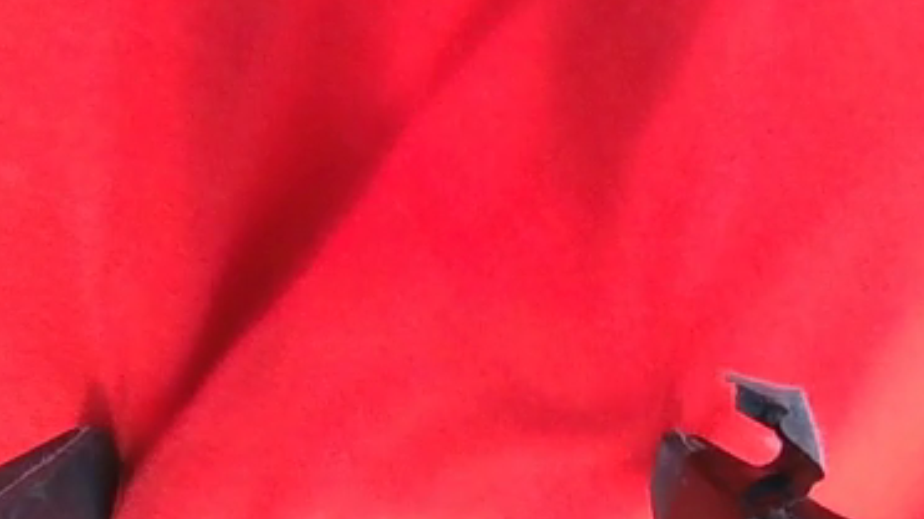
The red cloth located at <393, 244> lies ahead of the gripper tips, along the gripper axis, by 1.3 cm.
